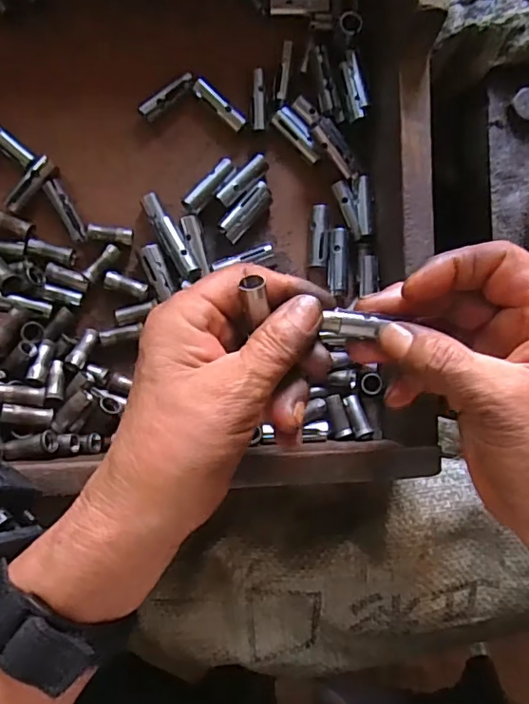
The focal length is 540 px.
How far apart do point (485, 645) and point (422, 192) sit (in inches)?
26.86

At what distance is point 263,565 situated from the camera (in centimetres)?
32.3

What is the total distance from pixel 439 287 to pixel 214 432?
0.113 m

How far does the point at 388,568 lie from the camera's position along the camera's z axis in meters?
0.316

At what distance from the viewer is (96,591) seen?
207mm

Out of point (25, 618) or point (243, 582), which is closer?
point (25, 618)

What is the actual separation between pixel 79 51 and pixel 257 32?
0.348 feet

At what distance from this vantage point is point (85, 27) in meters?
0.324

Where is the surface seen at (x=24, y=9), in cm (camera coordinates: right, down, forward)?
(-13.8, -19.7, 31.7)

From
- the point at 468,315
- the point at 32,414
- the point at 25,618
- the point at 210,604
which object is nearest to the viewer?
the point at 25,618

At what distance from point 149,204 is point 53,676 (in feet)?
0.771

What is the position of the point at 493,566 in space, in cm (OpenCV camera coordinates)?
(13.7, 12.8, 32.2)

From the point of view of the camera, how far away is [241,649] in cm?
31.9

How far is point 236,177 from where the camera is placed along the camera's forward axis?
0.320 meters

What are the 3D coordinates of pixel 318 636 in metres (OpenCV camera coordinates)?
(0.034, 0.177, 0.336)

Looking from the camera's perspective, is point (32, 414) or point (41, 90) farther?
point (41, 90)

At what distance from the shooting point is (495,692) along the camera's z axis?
521 mm

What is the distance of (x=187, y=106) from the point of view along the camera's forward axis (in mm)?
327

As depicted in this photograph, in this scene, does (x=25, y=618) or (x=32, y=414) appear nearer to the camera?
(x=25, y=618)

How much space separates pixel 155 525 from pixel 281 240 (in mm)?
191

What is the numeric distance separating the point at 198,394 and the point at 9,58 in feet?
0.816

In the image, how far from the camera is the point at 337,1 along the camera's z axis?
0.330 metres

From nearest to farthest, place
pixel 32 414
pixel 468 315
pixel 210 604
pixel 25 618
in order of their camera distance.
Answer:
pixel 25 618 → pixel 468 315 → pixel 32 414 → pixel 210 604
